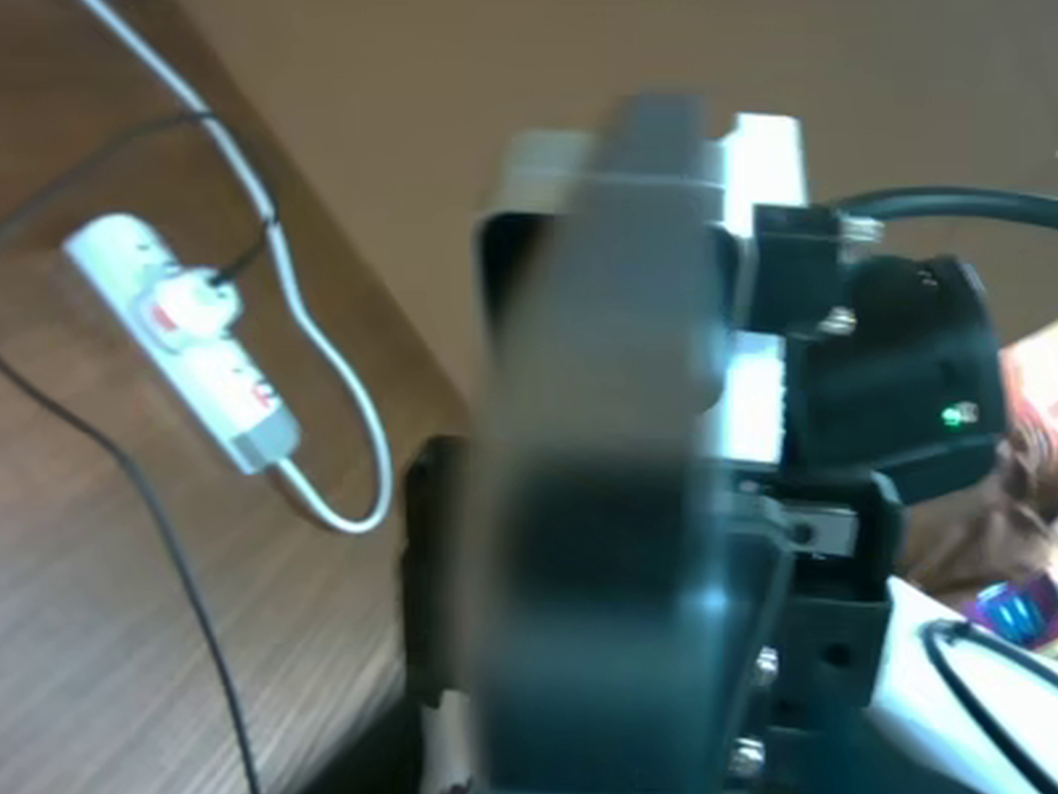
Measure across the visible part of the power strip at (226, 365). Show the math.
Physical size: about 20.3 cm
Edge pixels: (107, 218), (294, 450)
Size in the image = sqrt((294 - 107)^2 + (450 - 218)^2) = 298 px
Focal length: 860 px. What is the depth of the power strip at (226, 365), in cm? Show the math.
Distance = focal length * physical size / size in the image = 860 * 20.3 / 298 = 58.6 cm
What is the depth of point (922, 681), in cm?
31.4
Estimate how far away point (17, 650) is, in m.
0.433
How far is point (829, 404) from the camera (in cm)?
22.6
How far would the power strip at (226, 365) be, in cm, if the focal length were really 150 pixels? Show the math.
Distance = focal length * physical size / size in the image = 150 * 20.3 / 298 = 10.2 cm
